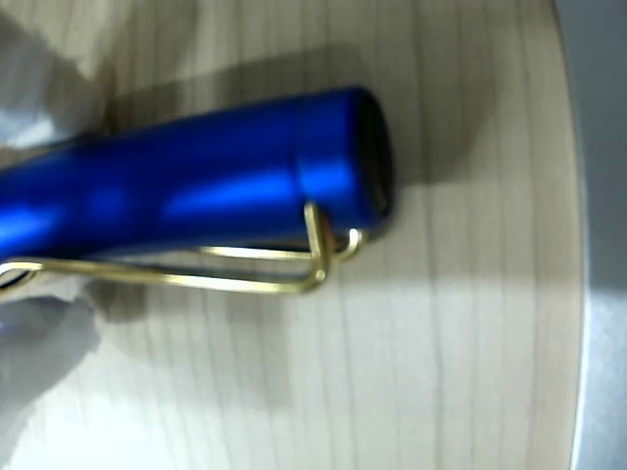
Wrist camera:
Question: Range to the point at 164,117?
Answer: 64 millimetres

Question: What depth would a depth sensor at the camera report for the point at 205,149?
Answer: 51 millimetres

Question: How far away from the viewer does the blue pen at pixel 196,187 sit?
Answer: 51 millimetres

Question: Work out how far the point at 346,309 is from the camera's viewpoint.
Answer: 61 millimetres

